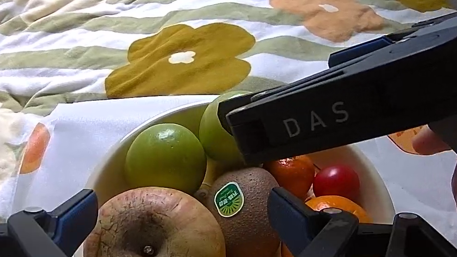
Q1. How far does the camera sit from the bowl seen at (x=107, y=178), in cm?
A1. 21.9 centimeters

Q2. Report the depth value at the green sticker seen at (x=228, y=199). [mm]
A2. 190 millimeters

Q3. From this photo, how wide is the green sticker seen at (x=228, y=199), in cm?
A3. 1.7 centimeters

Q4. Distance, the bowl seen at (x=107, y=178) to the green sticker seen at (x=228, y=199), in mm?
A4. 80 millimeters

